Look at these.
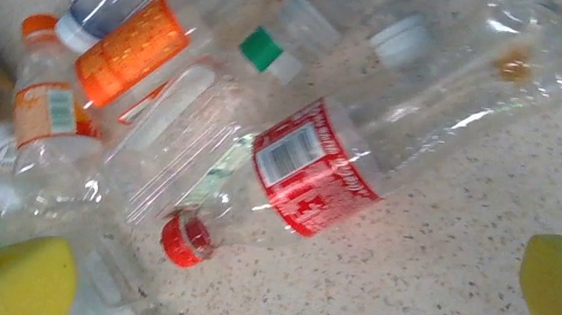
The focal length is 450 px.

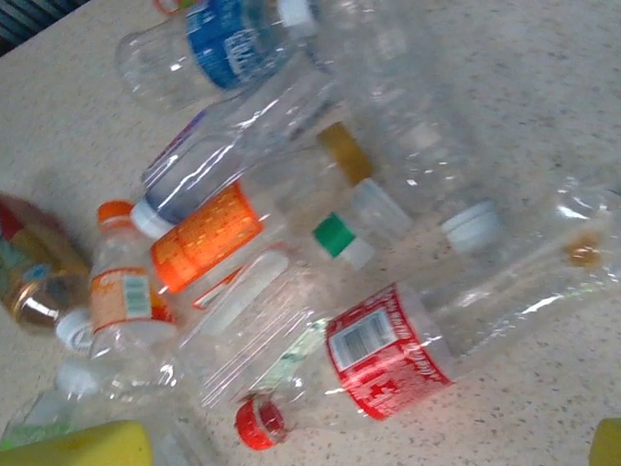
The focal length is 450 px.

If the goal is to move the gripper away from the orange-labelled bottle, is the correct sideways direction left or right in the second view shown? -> Right.
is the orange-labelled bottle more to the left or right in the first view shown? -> Left.
